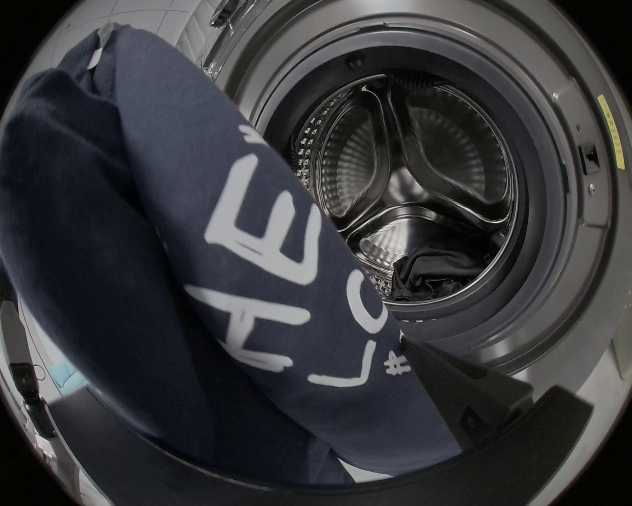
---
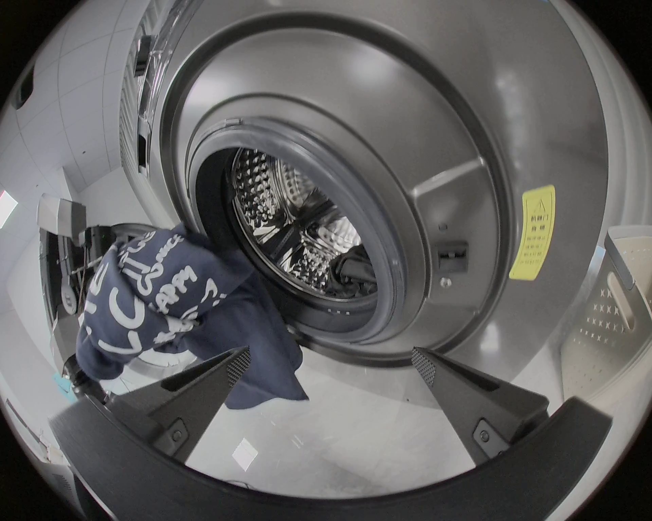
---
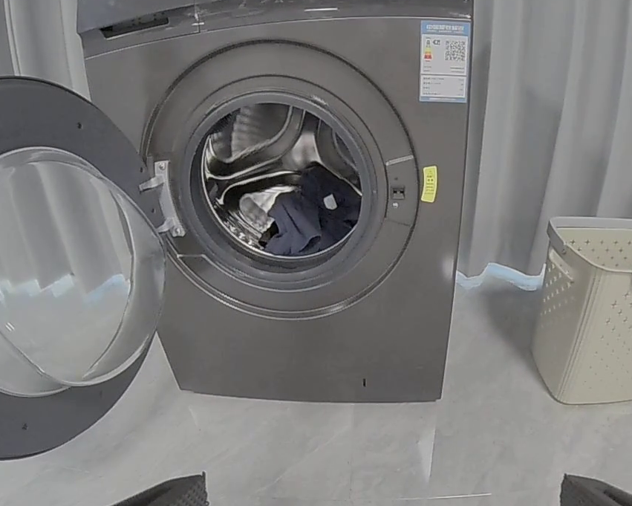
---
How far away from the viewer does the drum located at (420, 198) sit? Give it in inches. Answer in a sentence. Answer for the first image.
The depth of the drum located at (420, 198) is 13.2 inches.
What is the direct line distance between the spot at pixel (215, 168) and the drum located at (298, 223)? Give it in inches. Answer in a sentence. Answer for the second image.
From the spot at pixel (215, 168) to the drum located at (298, 223) it is 15.0 inches.
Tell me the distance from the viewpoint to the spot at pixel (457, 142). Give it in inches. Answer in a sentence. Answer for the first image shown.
The range from the camera to the spot at pixel (457, 142) is 9.8 inches.
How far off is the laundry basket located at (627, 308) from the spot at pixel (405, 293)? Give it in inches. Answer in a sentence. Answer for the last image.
In the real scene, the spot at pixel (405, 293) and the laundry basket located at (627, 308) are separated by 16.6 inches, point to point.
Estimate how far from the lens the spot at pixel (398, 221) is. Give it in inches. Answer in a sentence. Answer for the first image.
The estimated depth of the spot at pixel (398, 221) from the camera is 15.4 inches.
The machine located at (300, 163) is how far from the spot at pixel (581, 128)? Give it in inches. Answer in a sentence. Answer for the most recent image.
The Euclidean distance from the spot at pixel (581, 128) to the machine located at (300, 163) measures 33.2 inches.
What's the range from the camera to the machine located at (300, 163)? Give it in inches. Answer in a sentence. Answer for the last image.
Seen from the camera, the machine located at (300, 163) lies at a depth of 32.8 inches.
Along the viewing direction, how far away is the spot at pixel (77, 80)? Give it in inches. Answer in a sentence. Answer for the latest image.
In camera coordinates, the spot at pixel (77, 80) has a depth of 42.1 inches.
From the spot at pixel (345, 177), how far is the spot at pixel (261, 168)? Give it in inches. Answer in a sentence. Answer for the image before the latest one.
The direct distance between the spot at pixel (345, 177) and the spot at pixel (261, 168) works out to 17.7 inches.
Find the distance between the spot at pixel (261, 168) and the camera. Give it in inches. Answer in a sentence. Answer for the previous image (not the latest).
In camera coordinates, the spot at pixel (261, 168) has a depth of 17.5 inches.
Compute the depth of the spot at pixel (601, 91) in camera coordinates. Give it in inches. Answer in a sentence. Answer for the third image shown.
From the lens, the spot at pixel (601, 91) is about 35.4 inches away.
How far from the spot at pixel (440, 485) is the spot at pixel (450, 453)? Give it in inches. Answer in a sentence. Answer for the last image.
The segment joining the spot at pixel (450, 453) and the spot at pixel (440, 485) has a length of 3.0 inches.
